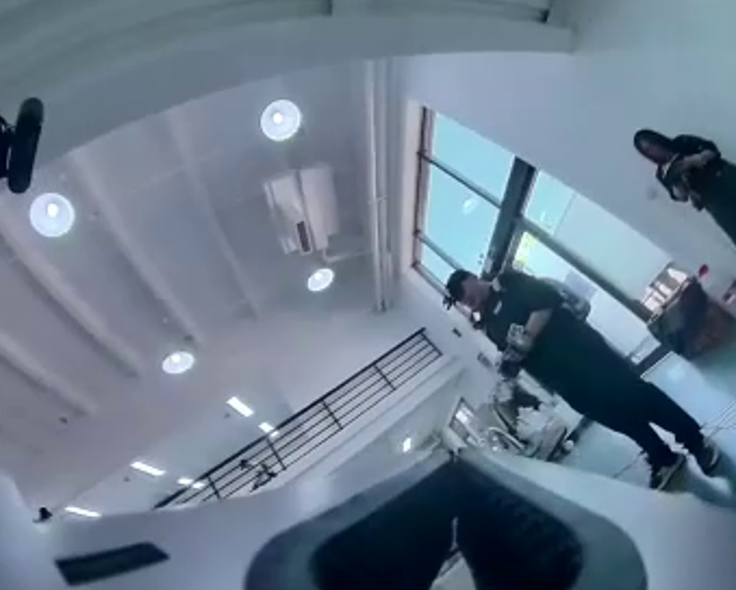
From the camera, how far is pixel [209, 280]?
Options: 10 feet | 21 feet
21 feet
For the log: distance between pixel [196, 213] and pixel [235, 443]?
Options: 31 feet | 16 feet
16 feet
Which has the lower depth value, pixel [467, 191] or pixel [218, 241]?
Options: pixel [467, 191] | pixel [218, 241]
pixel [467, 191]
